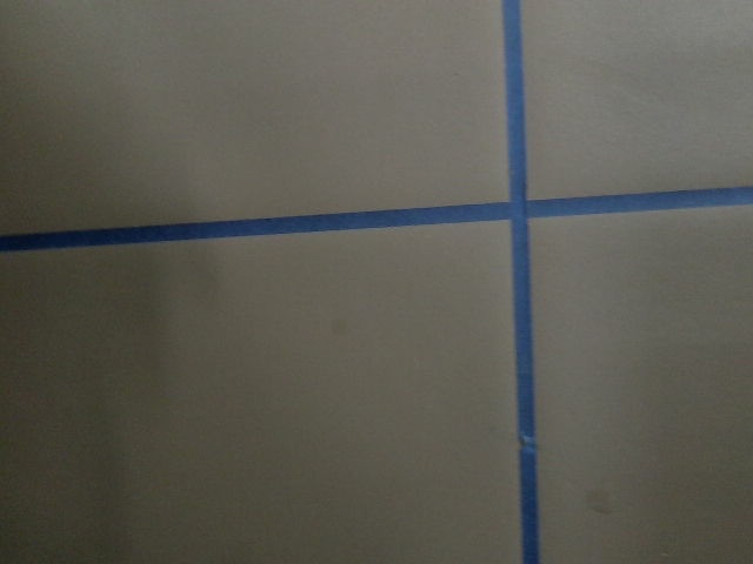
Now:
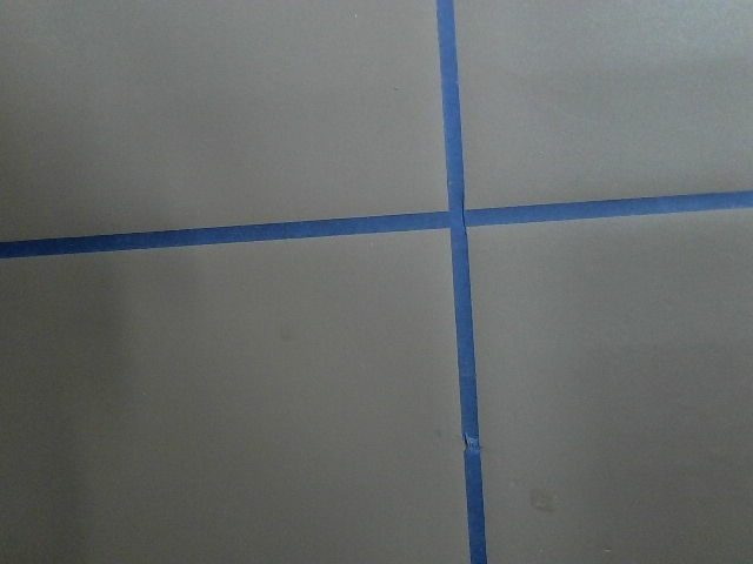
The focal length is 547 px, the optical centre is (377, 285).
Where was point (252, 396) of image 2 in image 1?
[302, 390]
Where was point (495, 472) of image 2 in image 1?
[552, 473]
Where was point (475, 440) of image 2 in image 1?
[531, 438]
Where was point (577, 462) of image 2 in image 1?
[637, 464]
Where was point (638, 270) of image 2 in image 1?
[708, 266]
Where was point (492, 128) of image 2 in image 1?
[557, 114]
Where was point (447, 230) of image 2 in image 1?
[507, 222]
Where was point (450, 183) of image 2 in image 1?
[511, 173]
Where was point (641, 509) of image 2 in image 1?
[703, 513]
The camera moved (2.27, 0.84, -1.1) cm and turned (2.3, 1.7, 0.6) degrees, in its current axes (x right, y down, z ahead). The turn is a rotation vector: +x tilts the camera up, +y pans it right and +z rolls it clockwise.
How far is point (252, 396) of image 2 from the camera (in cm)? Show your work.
In image 1: (302, 390)
Lens distortion: small
Without the rotation = (302, 390) rotated by (-2.3, -1.7, -0.6) degrees = (286, 414)
Shift in x = 286 - 252 = 34 px
Pixels from centre = 286 - 377 = -91 px
Depth = (focal length * move right - pixels from centre * move ahead) / shift = (547 * 2.27 - (-91) * (-1.1)) / 34 = (1241.69 - 100.1) / 34 = 1141.59 / 34 = 33.6 cm
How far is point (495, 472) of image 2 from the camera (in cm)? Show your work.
In image 1: (552, 473)
Lens distortion: small
Without the rotation = (552, 473) rotated by (-2.3, -1.7, -0.6) degrees = (539, 494)
Shift in x = 539 - 495 = 44 px
Pixels from centre = 539 - 377 = 162 px
Depth = (focal length * move right - pixels from centre * move ahead) / shift = (547 * 2.27 - 162 * (-1.1)) / 44 = (1241.69 - (-178.2)) / 44 = 1419.89 / 44 = 32.3 cm
